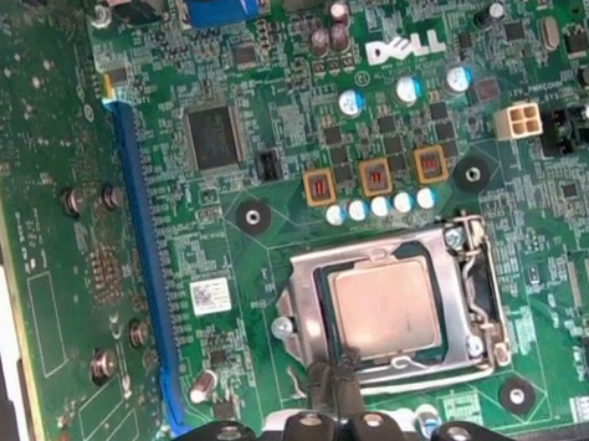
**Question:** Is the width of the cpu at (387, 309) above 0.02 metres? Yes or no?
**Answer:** Yes.

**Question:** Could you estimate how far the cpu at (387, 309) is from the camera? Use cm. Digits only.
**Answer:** 15.9

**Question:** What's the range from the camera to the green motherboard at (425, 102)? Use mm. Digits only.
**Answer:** 165

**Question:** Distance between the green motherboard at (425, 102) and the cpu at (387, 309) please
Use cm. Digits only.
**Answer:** 7.0

